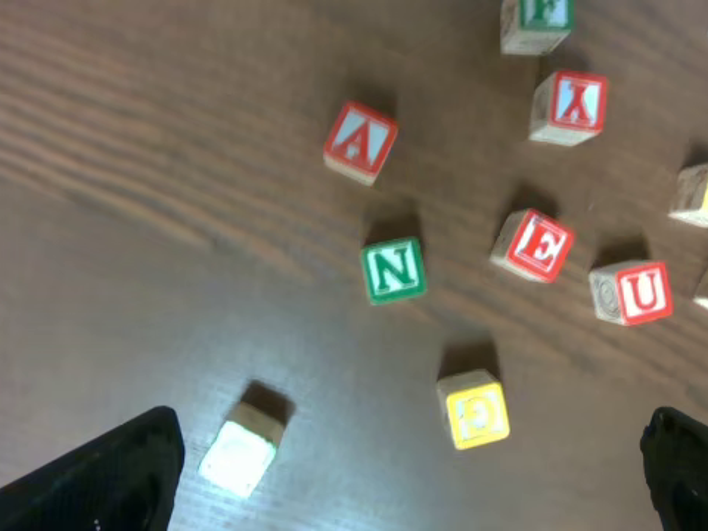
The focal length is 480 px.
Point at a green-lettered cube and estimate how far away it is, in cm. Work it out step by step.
Position in the image: (394, 270)
Opposite edges: (364, 276), (422, 266)
Size in pixels = sqrt((422 - 364)^2 + (276 - 266)^2) = 59 px
True size: about 3.0 cm
Distance from the camera = focal length * true size / size in pixels = 480 * 3.0 / 59 = 24.4 cm
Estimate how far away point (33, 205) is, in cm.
25.3
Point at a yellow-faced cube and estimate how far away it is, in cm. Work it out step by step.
Position in the image: (469, 391)
Opposite edges: (465, 373), (483, 443)
Size in pixels = sqrt((483 - 465)^2 + (443 - 373)^2) = 72 px
True size: about 3.8 cm
Distance from the camera = focal length * true size / size in pixels = 480 * 3.8 / 72 = 25.3 cm
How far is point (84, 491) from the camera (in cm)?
7.0
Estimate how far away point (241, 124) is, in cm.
26.5
